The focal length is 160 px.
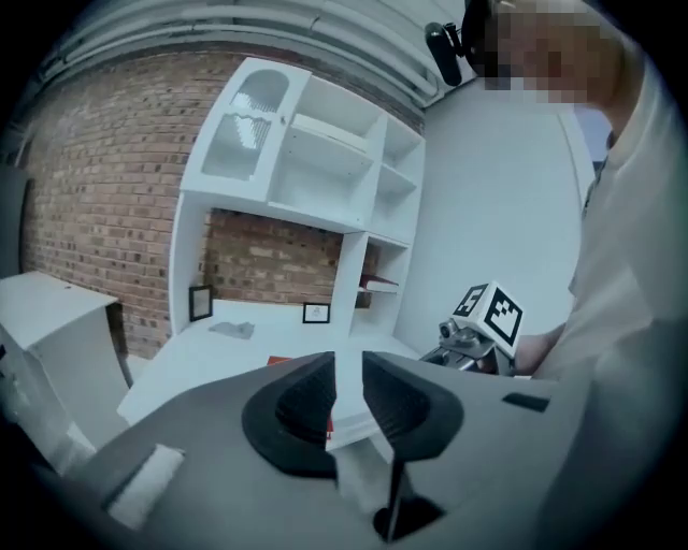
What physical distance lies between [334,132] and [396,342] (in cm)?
101.4

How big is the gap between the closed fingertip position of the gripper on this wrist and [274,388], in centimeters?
6.3

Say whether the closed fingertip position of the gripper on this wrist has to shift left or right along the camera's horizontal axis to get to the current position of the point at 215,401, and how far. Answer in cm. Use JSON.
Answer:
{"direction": "left", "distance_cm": 6.1}

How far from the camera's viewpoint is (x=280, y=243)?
81.6 cm

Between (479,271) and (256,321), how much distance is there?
46.19 inches

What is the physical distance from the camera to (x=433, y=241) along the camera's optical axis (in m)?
0.99

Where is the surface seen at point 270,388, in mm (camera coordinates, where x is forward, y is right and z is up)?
(61, -35, -53)

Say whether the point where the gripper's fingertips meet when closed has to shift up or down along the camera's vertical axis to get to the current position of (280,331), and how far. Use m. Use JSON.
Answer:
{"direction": "down", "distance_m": 0.213}

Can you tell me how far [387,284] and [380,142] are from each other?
67.2cm

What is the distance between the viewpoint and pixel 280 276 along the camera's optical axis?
0.84 meters

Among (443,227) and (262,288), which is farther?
(443,227)

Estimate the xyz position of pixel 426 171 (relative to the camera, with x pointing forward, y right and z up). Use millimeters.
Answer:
(1075, 615, 791)

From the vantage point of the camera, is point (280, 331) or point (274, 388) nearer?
point (274, 388)

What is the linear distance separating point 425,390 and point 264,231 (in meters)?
0.89

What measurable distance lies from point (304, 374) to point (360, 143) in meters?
0.80

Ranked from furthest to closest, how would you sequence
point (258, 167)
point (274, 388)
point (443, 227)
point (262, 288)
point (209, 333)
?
point (443, 227) > point (262, 288) > point (209, 333) > point (258, 167) > point (274, 388)

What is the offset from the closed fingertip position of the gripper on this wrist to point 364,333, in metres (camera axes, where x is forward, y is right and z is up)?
(0.730, 0.088, -0.272)

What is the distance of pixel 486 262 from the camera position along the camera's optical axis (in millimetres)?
699

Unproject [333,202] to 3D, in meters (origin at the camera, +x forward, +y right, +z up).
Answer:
(0.836, -0.071, 0.380)

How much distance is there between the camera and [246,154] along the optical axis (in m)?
0.55

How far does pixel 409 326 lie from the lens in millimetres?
1078

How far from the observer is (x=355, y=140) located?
0.58m

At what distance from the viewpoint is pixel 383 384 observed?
0.09m

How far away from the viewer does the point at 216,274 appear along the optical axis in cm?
69.7

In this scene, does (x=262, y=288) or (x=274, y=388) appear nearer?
(x=274, y=388)

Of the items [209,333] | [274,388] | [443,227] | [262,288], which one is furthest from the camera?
[443,227]

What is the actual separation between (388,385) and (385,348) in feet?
2.35
